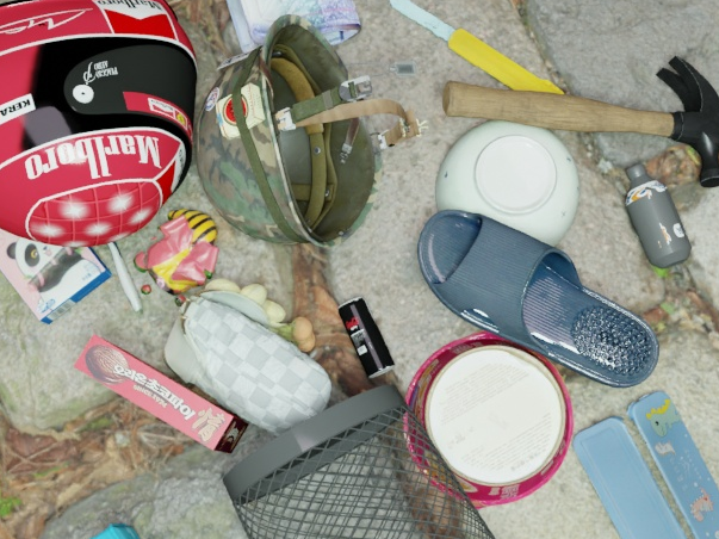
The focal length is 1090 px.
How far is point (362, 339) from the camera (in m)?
1.116
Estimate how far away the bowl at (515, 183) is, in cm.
113.2
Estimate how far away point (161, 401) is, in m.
1.056
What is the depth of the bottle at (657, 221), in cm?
114.0
